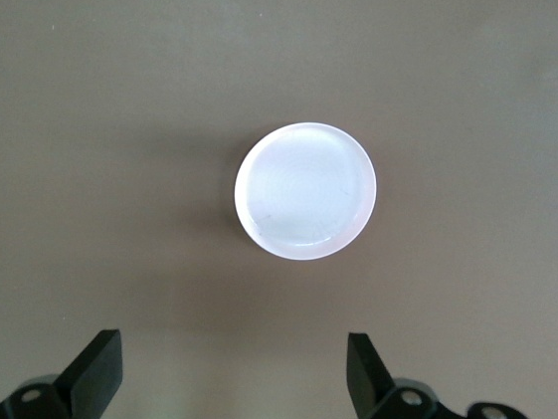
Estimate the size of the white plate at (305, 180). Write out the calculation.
Real size: about 18.3 cm
Opposite edges: (235, 191), (375, 191)
Size in the image = 375 - 235 = 140 px
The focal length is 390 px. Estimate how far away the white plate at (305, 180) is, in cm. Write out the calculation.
Depth = focal length * real size / size in the image = 390 * 18.3 / 140 = 51.0 cm
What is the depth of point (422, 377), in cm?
61.9
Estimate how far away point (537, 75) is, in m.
0.488
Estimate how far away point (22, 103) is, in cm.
46.2
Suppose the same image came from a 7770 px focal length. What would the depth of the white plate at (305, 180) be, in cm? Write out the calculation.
Depth = focal length * real size / size in the image = 7770 * 18.3 / 140 = 1015.6 cm
